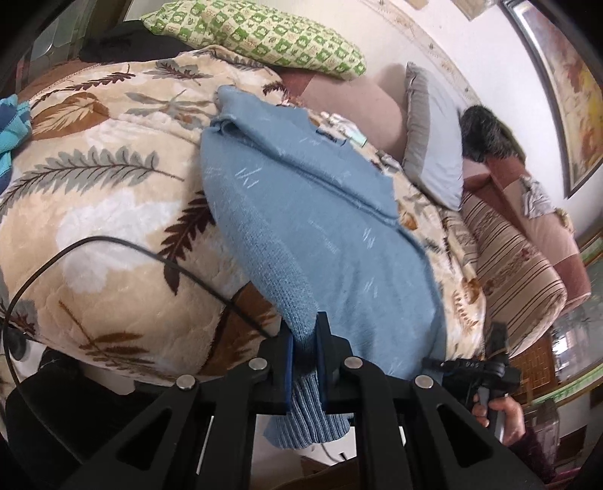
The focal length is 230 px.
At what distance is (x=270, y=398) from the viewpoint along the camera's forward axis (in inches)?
2.56

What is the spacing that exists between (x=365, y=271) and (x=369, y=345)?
0.10 m

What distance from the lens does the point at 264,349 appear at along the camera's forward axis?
8.9 cm

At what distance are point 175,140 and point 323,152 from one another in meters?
0.29

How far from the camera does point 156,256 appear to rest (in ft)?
0.56

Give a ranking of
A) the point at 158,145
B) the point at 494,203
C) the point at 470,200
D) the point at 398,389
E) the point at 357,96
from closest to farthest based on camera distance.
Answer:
the point at 398,389 → the point at 158,145 → the point at 357,96 → the point at 494,203 → the point at 470,200

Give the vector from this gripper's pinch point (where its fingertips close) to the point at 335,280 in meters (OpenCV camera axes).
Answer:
(0.042, -0.010, 0.144)

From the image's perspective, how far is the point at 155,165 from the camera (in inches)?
7.88

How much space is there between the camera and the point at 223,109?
11.10 inches

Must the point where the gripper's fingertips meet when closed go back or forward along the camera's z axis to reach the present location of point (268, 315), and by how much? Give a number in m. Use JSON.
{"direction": "forward", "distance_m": 0.082}

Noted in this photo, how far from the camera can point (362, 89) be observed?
613 mm

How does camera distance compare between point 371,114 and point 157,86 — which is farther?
point 371,114

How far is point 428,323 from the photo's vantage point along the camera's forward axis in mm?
363

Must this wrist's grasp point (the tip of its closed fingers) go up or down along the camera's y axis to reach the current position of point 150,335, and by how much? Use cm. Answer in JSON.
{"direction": "down", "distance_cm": 2.7}

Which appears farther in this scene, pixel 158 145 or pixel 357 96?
pixel 357 96

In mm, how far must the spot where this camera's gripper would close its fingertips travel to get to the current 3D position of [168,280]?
118

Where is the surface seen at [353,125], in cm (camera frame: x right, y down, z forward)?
(17.6, -44.5, 66.1)

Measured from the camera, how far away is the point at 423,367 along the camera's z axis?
1.016 feet

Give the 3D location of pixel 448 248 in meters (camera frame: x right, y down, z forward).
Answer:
(0.532, -0.038, 0.714)

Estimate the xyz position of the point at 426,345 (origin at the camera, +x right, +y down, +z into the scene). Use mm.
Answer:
(216, 147, 335)

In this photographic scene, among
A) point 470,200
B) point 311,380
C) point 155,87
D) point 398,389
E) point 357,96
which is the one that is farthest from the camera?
point 470,200

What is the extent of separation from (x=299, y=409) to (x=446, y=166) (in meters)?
0.93

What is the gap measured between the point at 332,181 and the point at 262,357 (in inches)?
13.60

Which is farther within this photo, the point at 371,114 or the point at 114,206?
the point at 371,114

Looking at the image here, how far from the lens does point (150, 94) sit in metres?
0.25

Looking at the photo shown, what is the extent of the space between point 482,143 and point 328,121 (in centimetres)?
83.2

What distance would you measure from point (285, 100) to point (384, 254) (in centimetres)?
48.2
